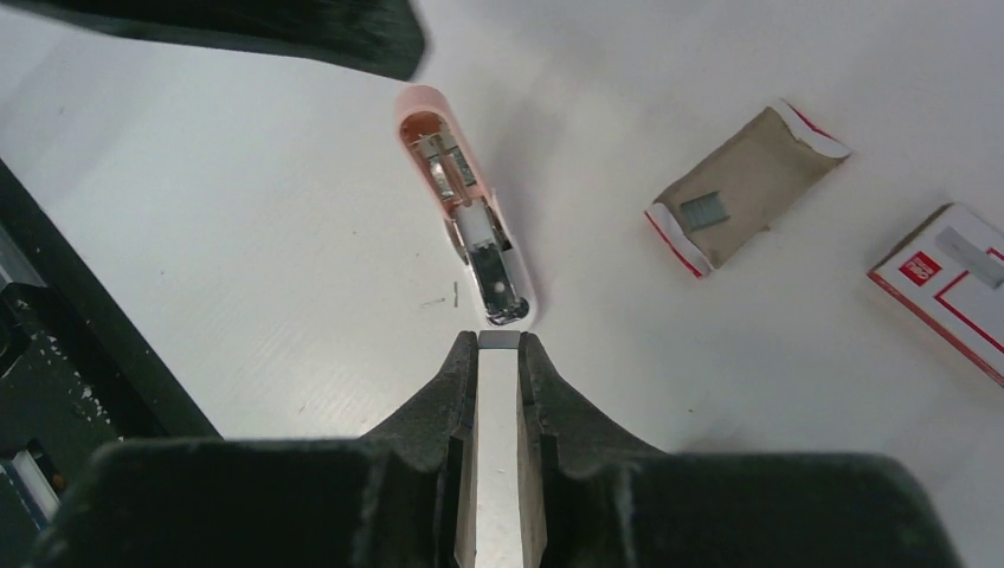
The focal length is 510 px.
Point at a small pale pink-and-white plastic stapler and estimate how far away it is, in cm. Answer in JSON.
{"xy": [430, 135], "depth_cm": 19.0}
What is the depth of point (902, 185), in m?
0.207
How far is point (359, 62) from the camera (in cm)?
12.1
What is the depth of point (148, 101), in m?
0.307
